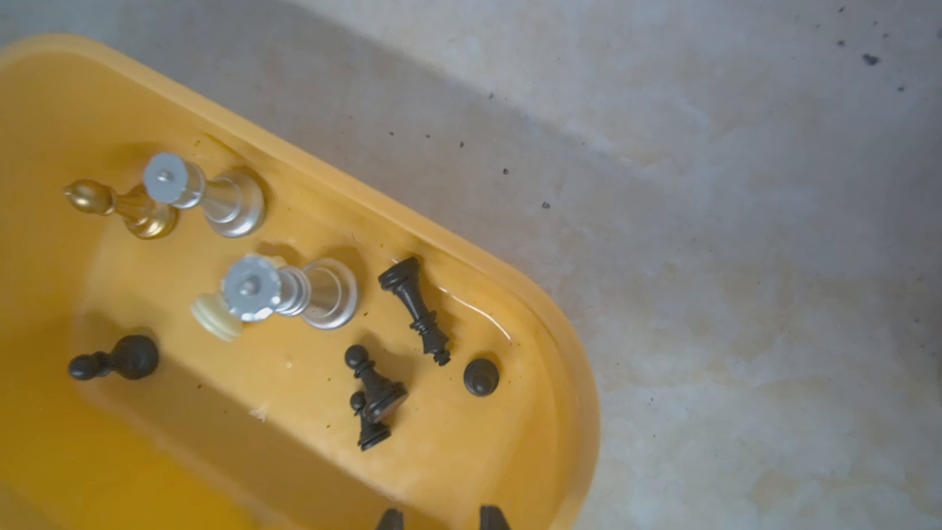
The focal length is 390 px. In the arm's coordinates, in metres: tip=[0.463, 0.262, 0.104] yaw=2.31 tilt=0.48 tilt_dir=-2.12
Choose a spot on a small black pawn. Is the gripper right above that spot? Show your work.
Small black pawn: at (134, 355)
Going straight down, the gripper lands at: (471, 410)
Error right in the picture ≈ -0.161 m
Error up in the picture ≈ 0.021 m
Picture right, in the arm's axes = (cos(yaw), sin(yaw)) = (cos(2.31), sin(2.31)) = (-0.674, 0.739)
Picture up, in the arm's axes = (-sin(yaw), cos(yaw)) = (-0.739, -0.674)
Move = error right * picture right + error up * picture up = -0.161 * (-0.674, 0.739) + 0.021 * (-0.739, -0.674) = (0.093, -0.133) m
Goal = tip + move = (0.463, 0.262) + (0.093, -0.133) = (0.556, 0.129) m
Distance to move = sqrt(0.093^2 + (-0.133)^2) = 0.162 m
Lined up (within 0.02 m)? 0.162 >= 0.02, so no
